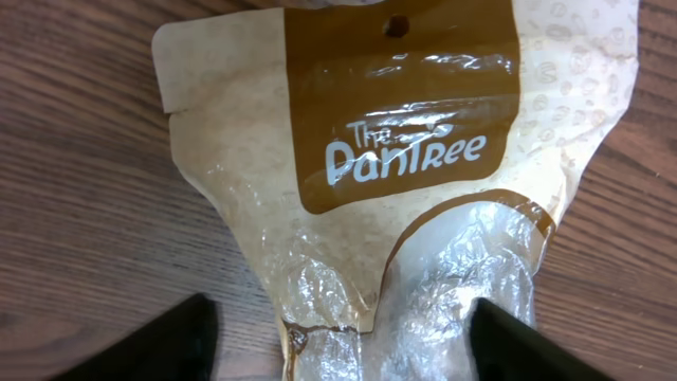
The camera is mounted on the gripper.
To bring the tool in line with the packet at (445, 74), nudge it right.
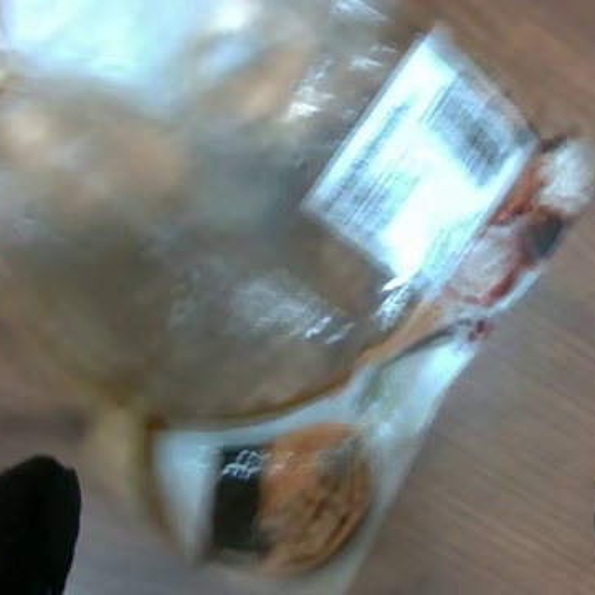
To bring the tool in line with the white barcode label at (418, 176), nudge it right.
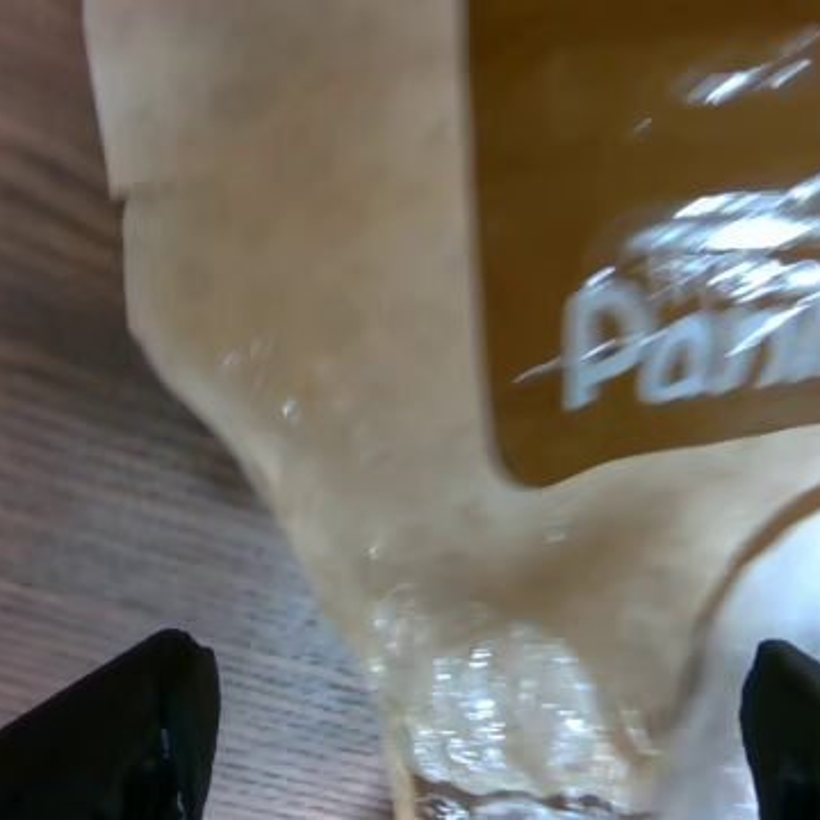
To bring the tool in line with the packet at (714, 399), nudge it right.
